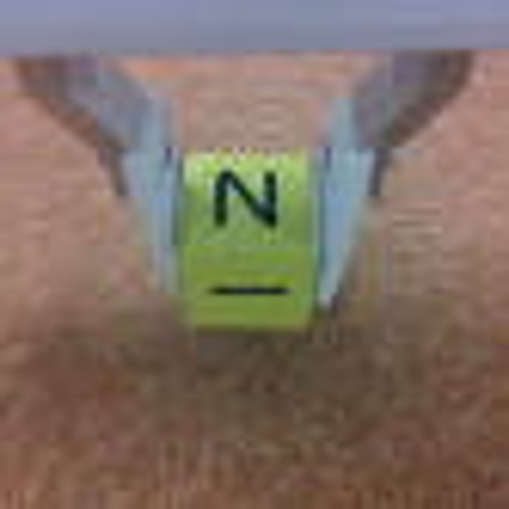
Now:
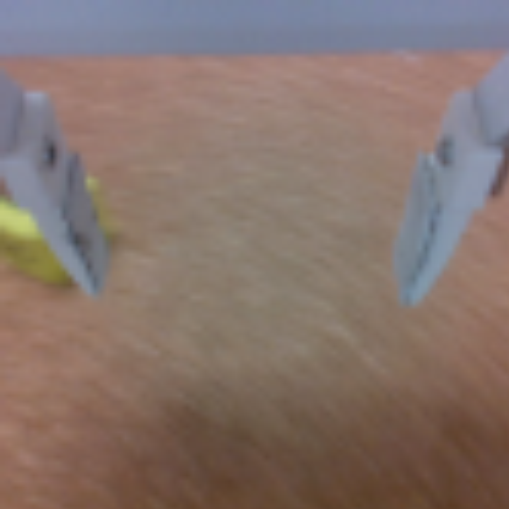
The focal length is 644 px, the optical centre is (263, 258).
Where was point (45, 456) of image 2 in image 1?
out of view
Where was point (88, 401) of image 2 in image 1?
out of view
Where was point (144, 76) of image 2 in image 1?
[221, 92]
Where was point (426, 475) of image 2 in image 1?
out of view
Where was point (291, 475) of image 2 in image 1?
out of view
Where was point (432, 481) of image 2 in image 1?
out of view
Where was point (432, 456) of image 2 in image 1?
out of view
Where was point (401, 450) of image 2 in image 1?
out of view
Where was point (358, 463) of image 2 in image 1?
out of view
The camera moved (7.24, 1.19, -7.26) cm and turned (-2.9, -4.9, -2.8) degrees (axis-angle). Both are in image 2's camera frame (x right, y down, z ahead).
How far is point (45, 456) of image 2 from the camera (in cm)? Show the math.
Same point in image 1: out of view, so can't triangulate
Estimated depth ~ 22.7 cm
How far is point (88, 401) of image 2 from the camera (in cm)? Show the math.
Same point in image 1: out of view, so can't triangulate
Estimated depth ~ 24.0 cm
